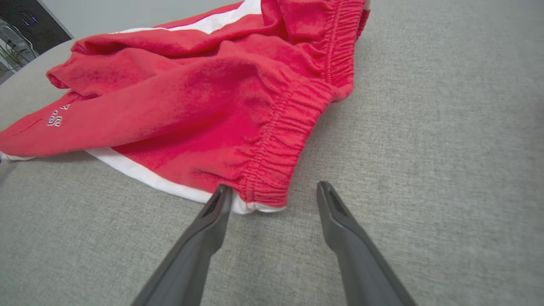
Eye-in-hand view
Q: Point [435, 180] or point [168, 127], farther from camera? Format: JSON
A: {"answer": "point [168, 127]"}
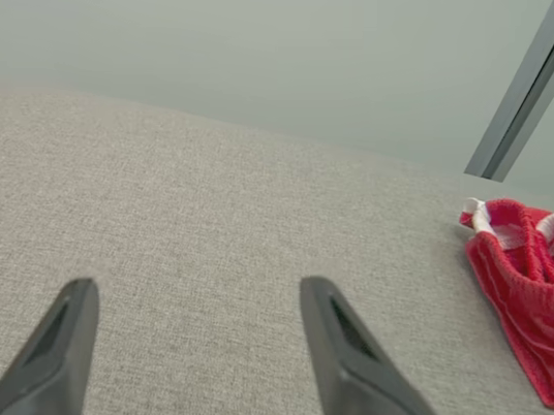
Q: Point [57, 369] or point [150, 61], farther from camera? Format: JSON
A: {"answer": "point [150, 61]"}
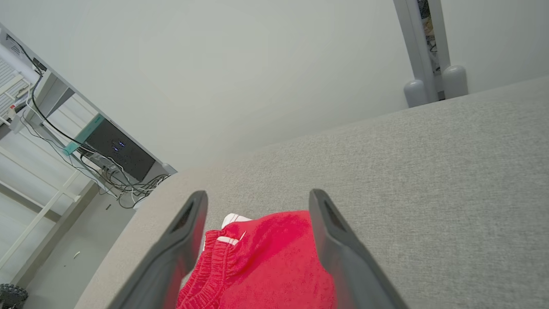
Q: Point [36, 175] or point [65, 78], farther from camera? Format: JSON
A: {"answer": "point [36, 175]"}
